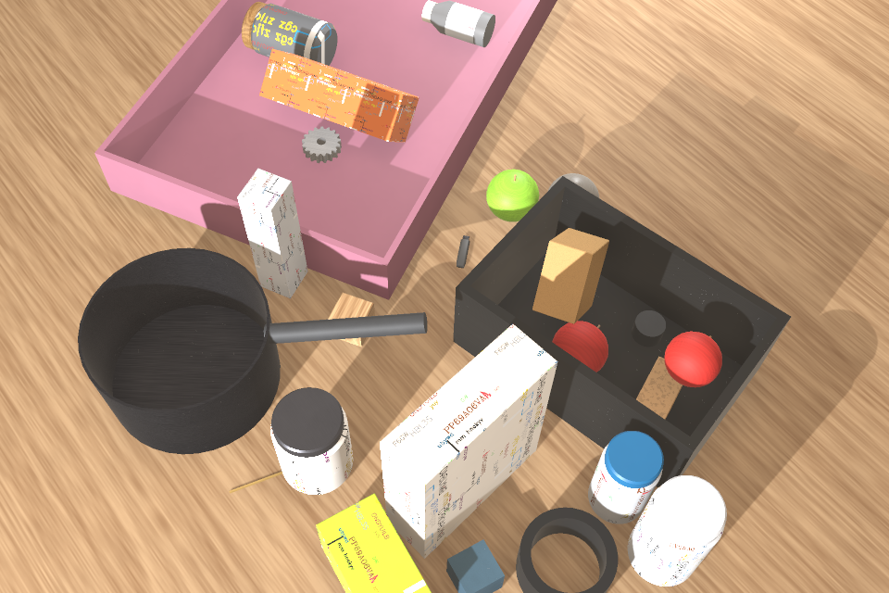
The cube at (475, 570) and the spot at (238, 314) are 16.6 inches apart.
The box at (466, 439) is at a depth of 34.2 inches.
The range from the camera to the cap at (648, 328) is 45.1 inches.
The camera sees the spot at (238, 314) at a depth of 46.2 inches.
